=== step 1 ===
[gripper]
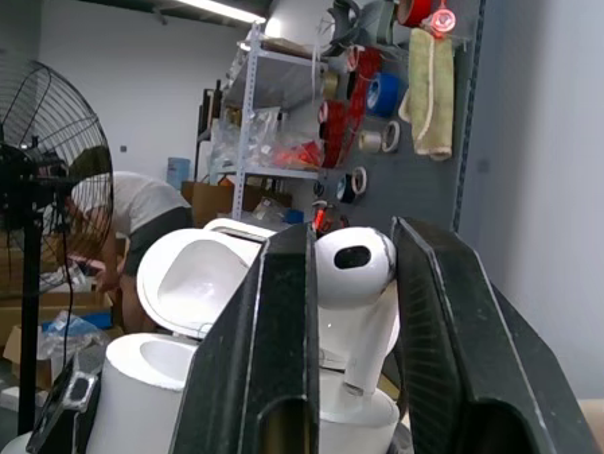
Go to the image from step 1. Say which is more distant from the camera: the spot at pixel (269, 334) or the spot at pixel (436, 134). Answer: The spot at pixel (436, 134)
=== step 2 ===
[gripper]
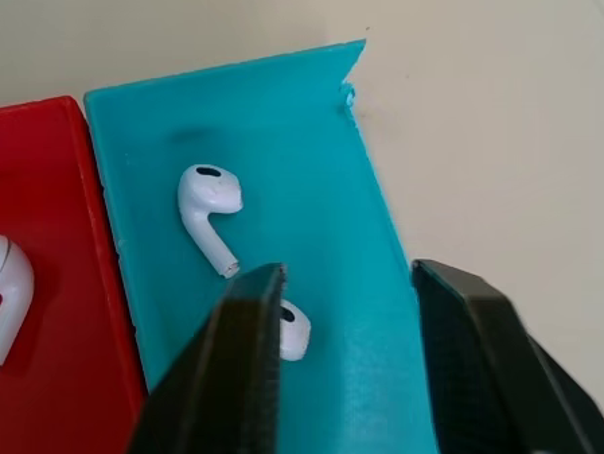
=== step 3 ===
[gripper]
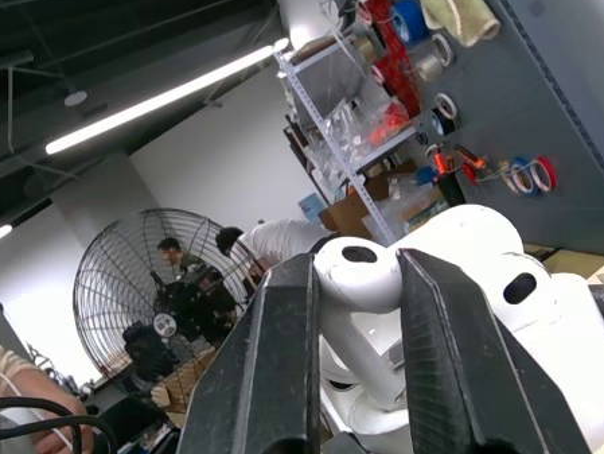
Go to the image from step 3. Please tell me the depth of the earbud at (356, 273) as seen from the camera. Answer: About 9.6 centimetres
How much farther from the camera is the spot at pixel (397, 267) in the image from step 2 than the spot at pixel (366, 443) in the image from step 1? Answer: 7.0 centimetres
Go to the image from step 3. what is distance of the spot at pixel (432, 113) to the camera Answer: About 148.9 centimetres
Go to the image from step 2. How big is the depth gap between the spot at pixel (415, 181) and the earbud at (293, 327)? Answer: About 3.2 centimetres
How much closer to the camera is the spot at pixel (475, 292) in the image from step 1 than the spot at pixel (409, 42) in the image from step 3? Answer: 121.4 centimetres
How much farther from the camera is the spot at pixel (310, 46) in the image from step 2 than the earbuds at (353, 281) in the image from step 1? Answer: 10.7 centimetres
